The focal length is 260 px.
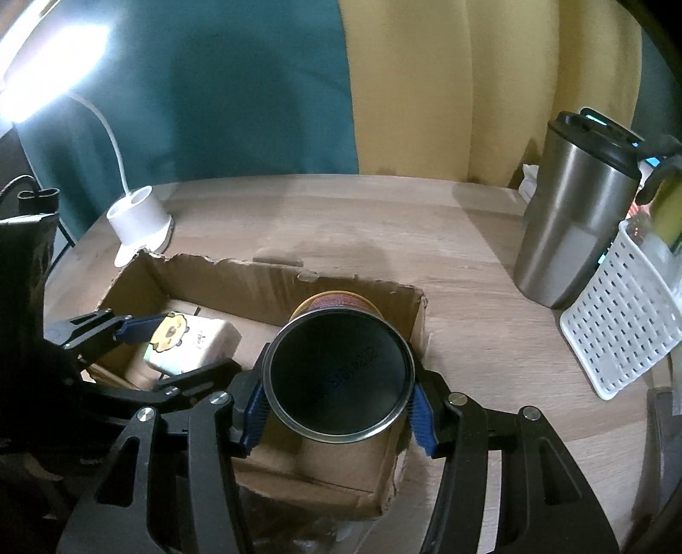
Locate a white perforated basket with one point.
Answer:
(617, 315)

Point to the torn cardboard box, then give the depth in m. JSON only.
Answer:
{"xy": [255, 272], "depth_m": 0.169}

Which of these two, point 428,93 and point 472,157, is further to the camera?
point 472,157

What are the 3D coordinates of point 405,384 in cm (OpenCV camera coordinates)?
(2.3, 3.6, 8.4)

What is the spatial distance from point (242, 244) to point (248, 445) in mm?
263

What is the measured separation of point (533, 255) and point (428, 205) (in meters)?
0.157

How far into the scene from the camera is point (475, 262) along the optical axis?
0.240 metres

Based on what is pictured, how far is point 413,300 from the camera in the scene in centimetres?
14.1

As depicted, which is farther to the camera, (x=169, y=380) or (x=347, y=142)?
(x=347, y=142)

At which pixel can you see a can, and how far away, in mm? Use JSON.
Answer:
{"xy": [336, 375], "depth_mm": 85}

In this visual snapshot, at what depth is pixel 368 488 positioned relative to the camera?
0.125 metres

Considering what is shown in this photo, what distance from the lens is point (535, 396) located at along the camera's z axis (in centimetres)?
14.6

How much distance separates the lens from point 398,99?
262 millimetres

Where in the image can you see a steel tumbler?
(571, 230)

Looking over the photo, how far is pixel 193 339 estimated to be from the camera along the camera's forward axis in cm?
13.5

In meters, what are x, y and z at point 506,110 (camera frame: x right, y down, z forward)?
(0.221, -0.226, 0.241)

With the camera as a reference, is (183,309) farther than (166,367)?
Yes

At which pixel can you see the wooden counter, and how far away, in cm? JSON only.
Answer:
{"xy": [469, 298], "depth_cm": 21.4}

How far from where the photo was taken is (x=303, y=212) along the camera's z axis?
12.72 inches

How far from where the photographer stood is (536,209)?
0.167 metres

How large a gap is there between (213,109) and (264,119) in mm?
91

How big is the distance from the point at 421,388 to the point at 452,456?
30 millimetres
